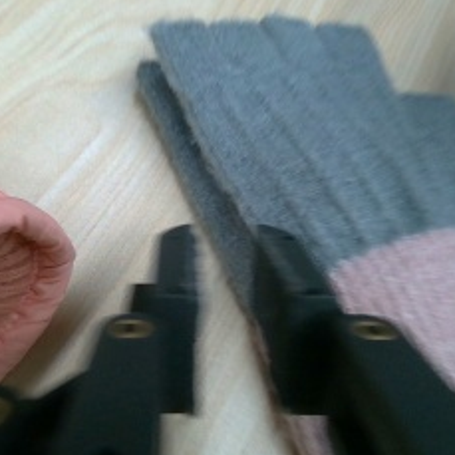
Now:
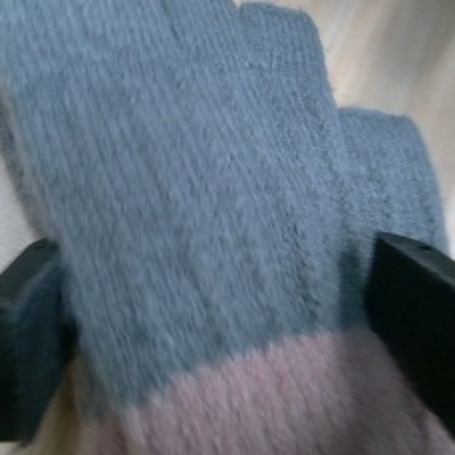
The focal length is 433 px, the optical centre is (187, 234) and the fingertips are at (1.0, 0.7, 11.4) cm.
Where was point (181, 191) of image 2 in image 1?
[317, 155]
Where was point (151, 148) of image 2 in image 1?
[289, 130]
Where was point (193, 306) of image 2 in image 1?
[341, 224]
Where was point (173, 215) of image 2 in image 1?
[316, 171]
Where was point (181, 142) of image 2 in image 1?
[307, 124]
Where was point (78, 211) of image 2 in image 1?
[248, 174]
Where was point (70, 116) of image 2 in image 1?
[229, 112]
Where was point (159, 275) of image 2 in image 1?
[316, 208]
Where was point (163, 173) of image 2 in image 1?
[303, 146]
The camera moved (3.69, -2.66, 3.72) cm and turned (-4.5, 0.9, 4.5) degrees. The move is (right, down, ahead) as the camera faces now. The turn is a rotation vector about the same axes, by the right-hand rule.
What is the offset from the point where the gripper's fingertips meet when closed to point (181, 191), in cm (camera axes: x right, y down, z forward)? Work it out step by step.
In image 1: (317, 155)
Lens distortion: small
With the camera's turn undone = (317, 155) rotated by (4.5, -0.9, -4.5) degrees = (304, 110)
Shift in x = 304 - 181 = 123 px
Pixels from centre = 304 - 187 = 117 px
Depth = (focal length · move right - pixels from centre · move ahead) / shift = (433 · 3.69 - 117 · 3.72) / 123 = (1597.77 - 435.24) / 123 = 1162.53 / 123 = 9.5 cm
Right of the camera = (x - centre x) · depth / focal length = (181 - 187) · 9.5 / 433 = -0.1 cm
Down from the camera = (y - centre y) · depth / focal length = (191 - 234) · 9.5 / 433 = -0.9 cm
From the fingertips = (right, down, depth) - fingertips = (-0.1, -0.9, 9.5) - (1.0, 0.7, 11.4) = (-1.1, -1.6, -1.9) cm
Between the fingers? no
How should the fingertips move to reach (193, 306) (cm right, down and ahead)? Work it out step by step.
In image 1: (341, 224)
Lens distortion: small
With the camera's turn undone = (341, 224) rotated by (4.5, -0.9, -4.5) degrees = (332, 178)
Shift in x = 332 - 193 = 139 px
Pixels from centre = 332 - 187 = 145 px
Depth = (focal length · move right - pixels from centre · move ahead) / shift = (433 · 3.69 - 145 · 3.72) / 139 = (1597.77 - 539.4) / 139 = 1058.37 / 139 = 7.6 cm
Right of the camera = (x - centre x) · depth / focal length = (193 - 187) · 7.6 / 433 = 0.1 cm
Down from the camera = (y - centre y) · depth / focal length = (306 - 234) · 7.6 / 433 = 1.3 cm
From the fingertips = (right, down, depth) - fingertips = (0.1, 1.3, 7.6) - (1.0, 0.7, 11.4) = (-0.9, 0.6, -3.8) cm
Between the fingers? maybe
